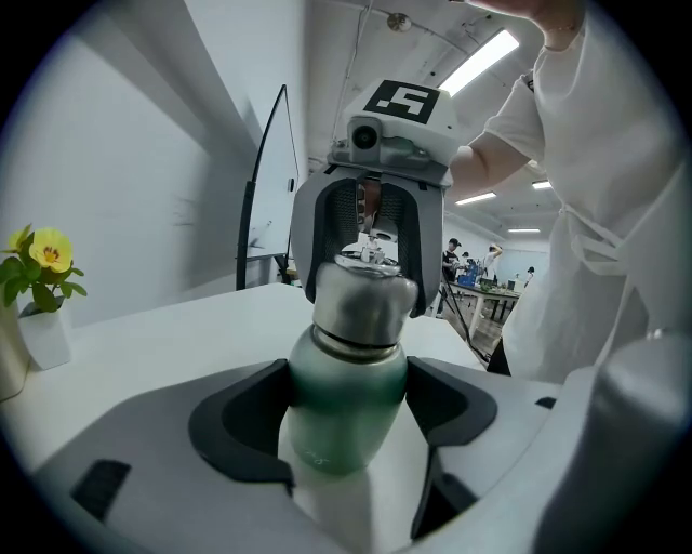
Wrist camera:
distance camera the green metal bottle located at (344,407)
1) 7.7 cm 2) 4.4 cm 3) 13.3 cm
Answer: 1
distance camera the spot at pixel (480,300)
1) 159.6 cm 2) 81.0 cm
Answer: 1
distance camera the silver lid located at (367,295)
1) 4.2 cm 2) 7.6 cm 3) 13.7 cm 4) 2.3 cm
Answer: 2
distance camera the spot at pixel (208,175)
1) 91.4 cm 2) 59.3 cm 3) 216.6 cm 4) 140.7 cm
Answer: 2
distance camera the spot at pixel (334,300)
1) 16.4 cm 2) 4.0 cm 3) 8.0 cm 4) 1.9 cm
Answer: 3
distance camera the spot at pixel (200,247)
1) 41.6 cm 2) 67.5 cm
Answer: 2
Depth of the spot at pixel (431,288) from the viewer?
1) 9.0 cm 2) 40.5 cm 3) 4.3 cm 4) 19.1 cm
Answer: 1
